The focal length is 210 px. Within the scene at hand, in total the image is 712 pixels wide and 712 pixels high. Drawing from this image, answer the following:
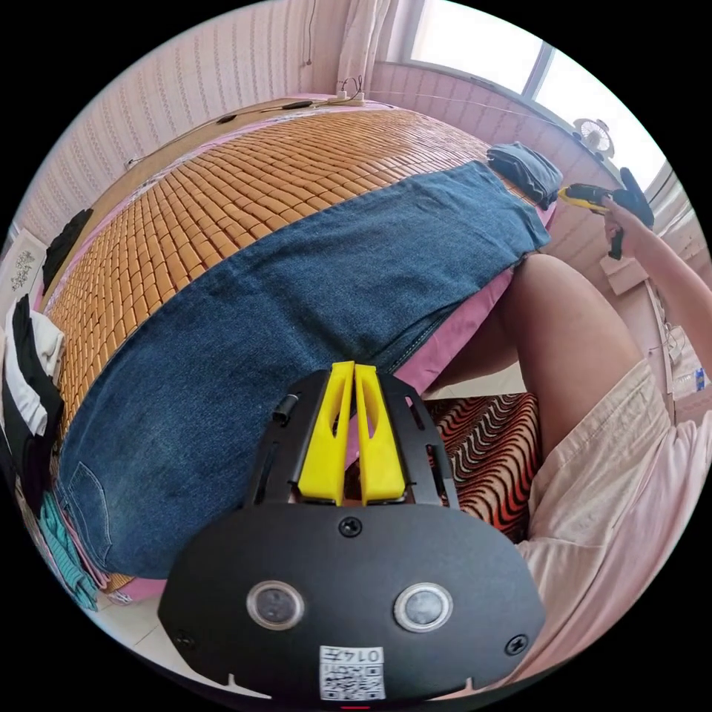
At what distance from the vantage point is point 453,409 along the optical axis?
1.450 feet

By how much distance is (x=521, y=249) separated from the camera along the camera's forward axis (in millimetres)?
312

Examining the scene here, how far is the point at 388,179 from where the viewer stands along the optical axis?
1.133 ft

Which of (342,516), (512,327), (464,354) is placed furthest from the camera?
(464,354)

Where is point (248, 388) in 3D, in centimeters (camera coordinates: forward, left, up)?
(18.6, 10.7, -2.6)

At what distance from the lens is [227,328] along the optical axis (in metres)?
0.20

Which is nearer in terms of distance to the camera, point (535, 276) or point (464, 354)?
point (535, 276)

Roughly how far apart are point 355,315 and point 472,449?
0.888ft

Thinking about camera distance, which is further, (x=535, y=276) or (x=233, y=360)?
(x=535, y=276)

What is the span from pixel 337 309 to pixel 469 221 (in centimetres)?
32.1

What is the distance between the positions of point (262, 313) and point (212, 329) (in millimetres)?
62

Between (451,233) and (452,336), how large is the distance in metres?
0.18

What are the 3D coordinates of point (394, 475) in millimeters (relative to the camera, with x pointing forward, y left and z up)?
(66, -13, -40)

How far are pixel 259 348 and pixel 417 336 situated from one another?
0.17 meters

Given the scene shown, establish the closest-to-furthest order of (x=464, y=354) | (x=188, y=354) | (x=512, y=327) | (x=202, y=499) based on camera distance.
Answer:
(x=202, y=499), (x=188, y=354), (x=512, y=327), (x=464, y=354)

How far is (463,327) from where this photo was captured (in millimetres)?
293

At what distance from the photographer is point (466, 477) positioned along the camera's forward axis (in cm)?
24.7

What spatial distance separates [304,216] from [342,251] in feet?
0.42

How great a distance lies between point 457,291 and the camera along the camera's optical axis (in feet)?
0.82

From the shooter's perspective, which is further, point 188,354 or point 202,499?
point 188,354

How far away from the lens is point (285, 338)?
0.21 meters

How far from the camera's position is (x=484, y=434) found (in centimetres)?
29.0

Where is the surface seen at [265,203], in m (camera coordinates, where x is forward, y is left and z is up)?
(0.303, 0.176, 0.299)
